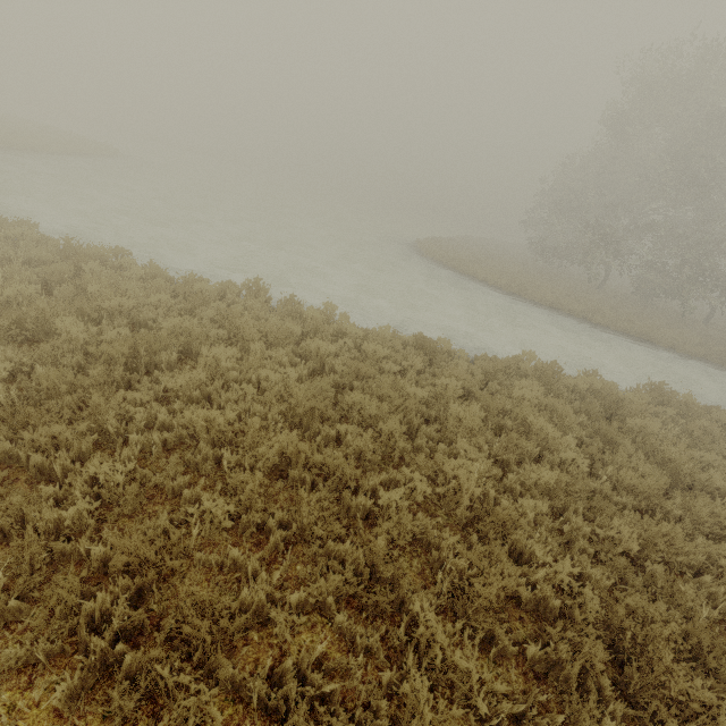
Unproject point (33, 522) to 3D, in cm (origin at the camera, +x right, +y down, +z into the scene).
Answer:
(-318, 154, 351)

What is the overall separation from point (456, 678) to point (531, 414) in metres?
4.84

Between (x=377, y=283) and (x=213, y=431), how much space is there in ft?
43.0

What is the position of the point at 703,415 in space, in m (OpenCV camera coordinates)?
(9.93, 1.54, 10.58)

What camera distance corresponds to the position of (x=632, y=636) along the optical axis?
392cm

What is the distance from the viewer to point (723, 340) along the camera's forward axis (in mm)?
22469

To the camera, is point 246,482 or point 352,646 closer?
point 352,646

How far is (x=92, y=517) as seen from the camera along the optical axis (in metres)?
3.93

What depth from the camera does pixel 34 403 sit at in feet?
16.6

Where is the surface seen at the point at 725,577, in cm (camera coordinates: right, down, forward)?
(505, 300, 506)

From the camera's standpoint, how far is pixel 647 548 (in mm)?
5219

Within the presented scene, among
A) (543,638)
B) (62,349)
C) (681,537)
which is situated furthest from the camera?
(62,349)

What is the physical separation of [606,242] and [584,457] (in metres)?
23.7

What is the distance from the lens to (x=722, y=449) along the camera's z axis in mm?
8852

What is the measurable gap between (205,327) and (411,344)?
515cm

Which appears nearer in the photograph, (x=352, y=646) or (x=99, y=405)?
(x=352, y=646)

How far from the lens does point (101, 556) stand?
342 centimetres

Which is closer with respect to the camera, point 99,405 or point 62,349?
point 99,405

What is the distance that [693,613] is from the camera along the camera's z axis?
426 cm

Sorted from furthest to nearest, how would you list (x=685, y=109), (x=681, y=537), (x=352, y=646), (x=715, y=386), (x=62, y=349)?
(x=685, y=109) > (x=715, y=386) > (x=62, y=349) > (x=681, y=537) > (x=352, y=646)

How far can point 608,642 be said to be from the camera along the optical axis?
3.96m

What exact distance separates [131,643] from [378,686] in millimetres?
2176
